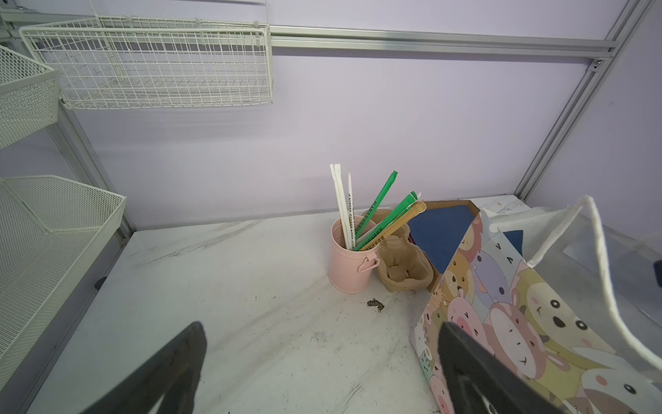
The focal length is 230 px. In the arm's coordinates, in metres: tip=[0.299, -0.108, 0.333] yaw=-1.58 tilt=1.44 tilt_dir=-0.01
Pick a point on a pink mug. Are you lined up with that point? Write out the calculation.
Pink mug: at (350, 265)
Going straight down, the gripper lands: below the image
Gap right in the image ≈ 0.061 m
Gap up in the image ≈ 0.241 m
Image right, in the arm's axes = (cos(yaw), sin(yaw)) = (cos(-1.58), sin(-1.58)) = (-0.009, -1.000)
Image up, in the arm's axes = (-sin(yaw), cos(yaw)) = (1.000, -0.009)
Move = gap right × image right + gap up × image up = 0.061 × (-0.009, -1.000) + 0.241 × (1.000, -0.009) = (0.240, -0.063) m
Target = tip + move = (0.299, -0.108) + (0.240, -0.063) = (0.539, -0.171) m
Length of the move = √(0.240² + (-0.063)²) = 0.248 m
Lined up (within 0.02 m)? 0.248 ≥ 0.02, so no
